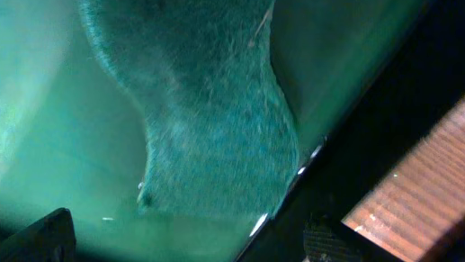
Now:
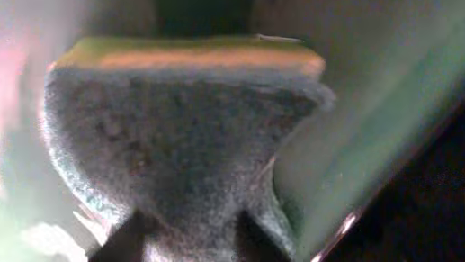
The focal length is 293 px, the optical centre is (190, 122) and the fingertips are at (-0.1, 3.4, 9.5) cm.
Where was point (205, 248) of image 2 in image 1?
[210, 104]
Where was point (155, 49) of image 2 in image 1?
out of view
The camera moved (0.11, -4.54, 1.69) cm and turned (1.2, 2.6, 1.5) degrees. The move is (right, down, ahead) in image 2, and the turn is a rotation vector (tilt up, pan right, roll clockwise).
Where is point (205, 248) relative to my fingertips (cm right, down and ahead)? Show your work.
Match in image 1: (210, 104)
Lens distortion: small
Corrected for the turn = (210, 104) rotated by (-1.2, -2.6, -1.5) degrees = (196, 110)
Shift in y = 110 − 248 = -138 px
Pixels from centre = 110 − 122 = -12 px
Depth = (focal length × move down − pixels from centre × move ahead) / shift = (293 × (-4.54) − (-12) × 1.69) / (-138) = (-1330.22 − (-20.28)) / (-138) = -1309.94 / (-138) = 9.5 cm
Right of the camera = (x − centre x) × depth / focal length = (205 − 190) × 9.5 / 293 = 0.5 cm
Down from the camera = (y − centre y) × depth / focal length = (248 − 122) × 9.5 / 293 = 4.1 cm
Offset = (right, down, depth) − fingertips = (0.5, 4.1, 9.5) − (-0.1, 3.4, 9.5) = (0.6, 0.7, 0.0) cm
Between the fingers? yes
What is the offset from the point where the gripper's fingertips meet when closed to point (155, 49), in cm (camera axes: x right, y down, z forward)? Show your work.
Match in image 1: out of view, so can't triangulate
Depth by eye ≈ 7.9 cm
Right of the camera = (x − centre x) × depth / focal length = (155 − 190) × 7.9 / 293 = -0.9 cm
Down from the camera = (y − centre y) × depth / focal length = (49 − 122) × 7.9 / 293 = -2.0 cm
Offset = (right, down, depth) − fingertips = (-0.9, -2.0, 7.9) − (-0.1, 3.4, 9.5) = (-0.8, -5.4, -1.6) cm
Between the fingers? no
